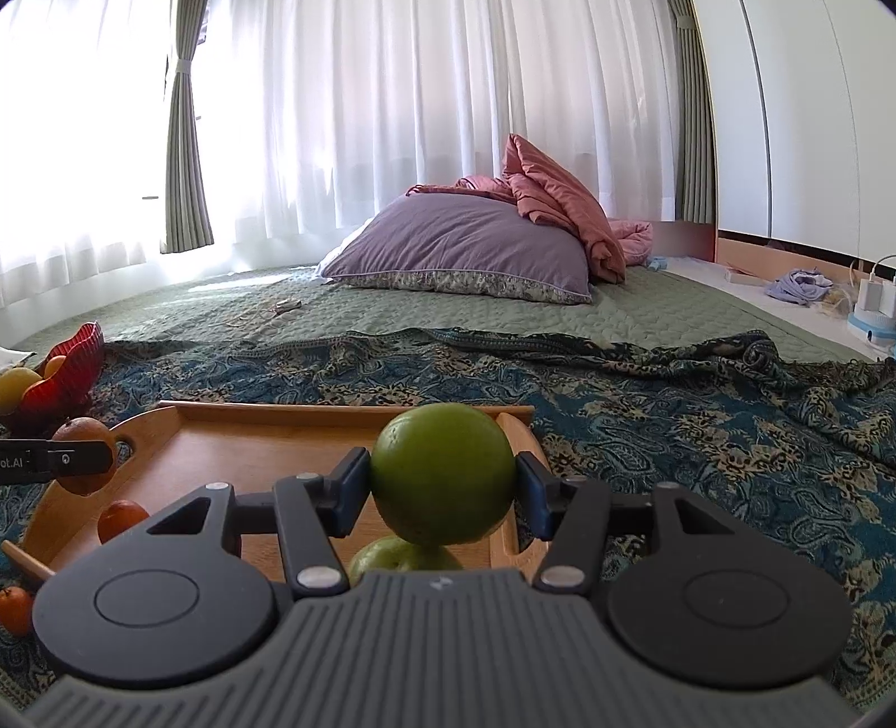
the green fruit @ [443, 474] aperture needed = 42 mm
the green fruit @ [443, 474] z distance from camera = 109 mm
